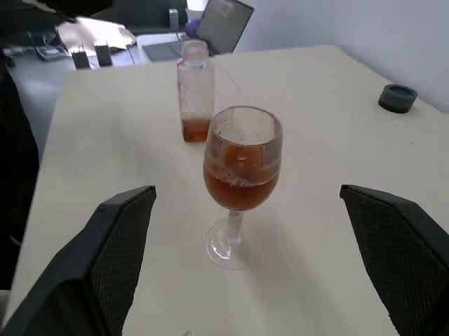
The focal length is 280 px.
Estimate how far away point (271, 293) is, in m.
0.293
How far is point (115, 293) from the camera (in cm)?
6.7
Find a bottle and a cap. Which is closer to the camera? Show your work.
Bottle: pixel (195, 66), depth ~ 39.2 cm
Cap: pixel (398, 98), depth ~ 54.3 cm
Comparison: 39.2 < 54.3
Closer to the camera: bottle
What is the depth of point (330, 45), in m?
0.850
